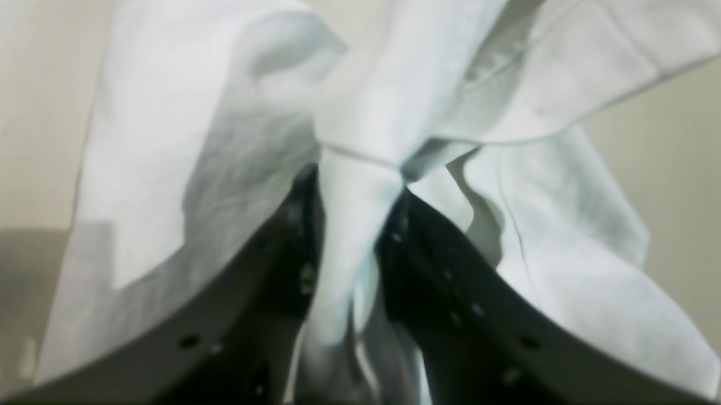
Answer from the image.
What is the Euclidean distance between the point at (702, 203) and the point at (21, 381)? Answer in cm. 44.8
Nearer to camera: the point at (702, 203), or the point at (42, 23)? point at (42, 23)
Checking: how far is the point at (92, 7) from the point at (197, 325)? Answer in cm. 15.9
